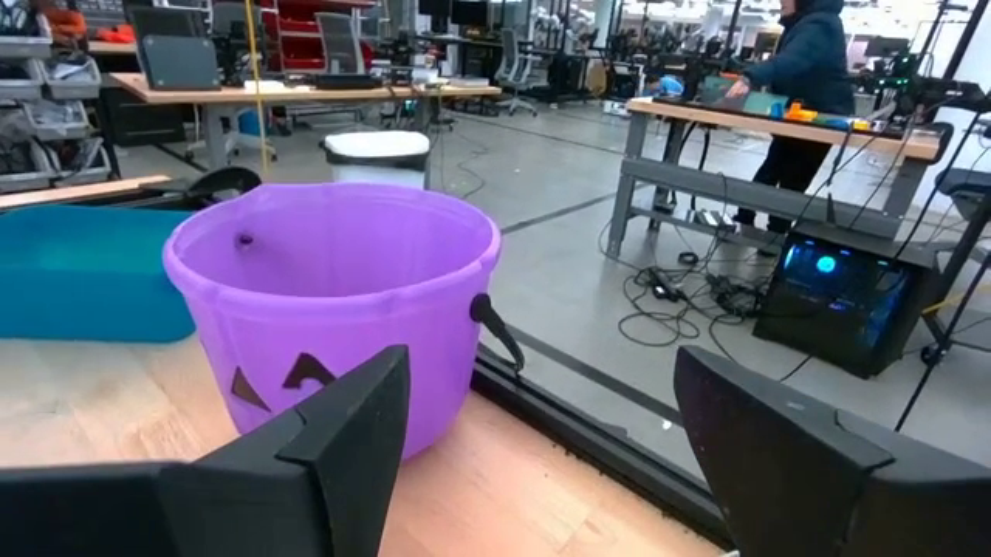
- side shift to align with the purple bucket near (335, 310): 3.2 in left.
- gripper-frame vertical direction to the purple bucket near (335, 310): Down.
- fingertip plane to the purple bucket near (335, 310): 3.9 in.
